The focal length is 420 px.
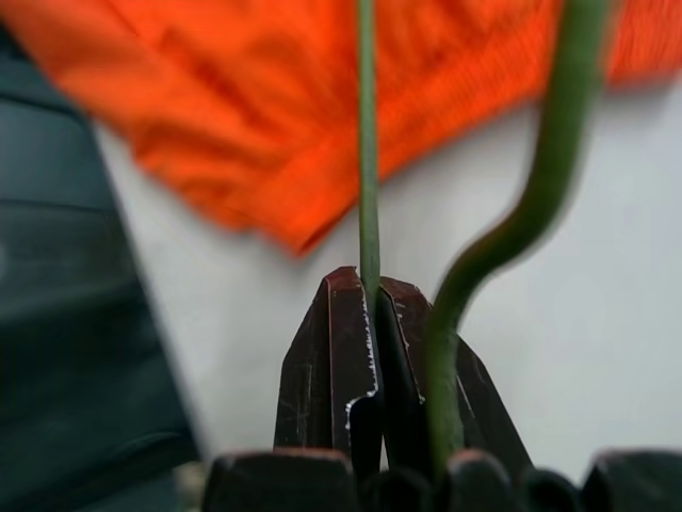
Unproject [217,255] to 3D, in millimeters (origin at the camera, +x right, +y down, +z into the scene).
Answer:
(-47, 1, 171)

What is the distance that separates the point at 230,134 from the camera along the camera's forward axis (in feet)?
0.49

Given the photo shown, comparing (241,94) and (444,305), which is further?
(241,94)

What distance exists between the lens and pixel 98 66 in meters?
0.15

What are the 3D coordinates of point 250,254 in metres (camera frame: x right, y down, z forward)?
(-0.034, 0.001, 0.172)

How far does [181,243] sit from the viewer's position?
17.0 centimetres

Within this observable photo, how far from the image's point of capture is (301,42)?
5.79 inches

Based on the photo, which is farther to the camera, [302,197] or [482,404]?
[302,197]

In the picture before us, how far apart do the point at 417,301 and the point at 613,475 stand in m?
0.04

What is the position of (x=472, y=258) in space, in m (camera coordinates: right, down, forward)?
(0.019, 0.001, 0.058)

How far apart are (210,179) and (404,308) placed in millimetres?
105

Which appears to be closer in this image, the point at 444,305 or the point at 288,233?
the point at 444,305

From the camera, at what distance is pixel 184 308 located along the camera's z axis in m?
0.17

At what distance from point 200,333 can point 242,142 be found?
0.253 ft

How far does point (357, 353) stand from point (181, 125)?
0.12 meters

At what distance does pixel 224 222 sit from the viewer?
0.16m

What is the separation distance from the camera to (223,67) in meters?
0.15

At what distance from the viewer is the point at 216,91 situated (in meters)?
0.15

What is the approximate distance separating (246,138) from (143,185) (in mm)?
51

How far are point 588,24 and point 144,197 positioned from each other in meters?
0.16

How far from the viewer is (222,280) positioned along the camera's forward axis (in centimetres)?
17.1
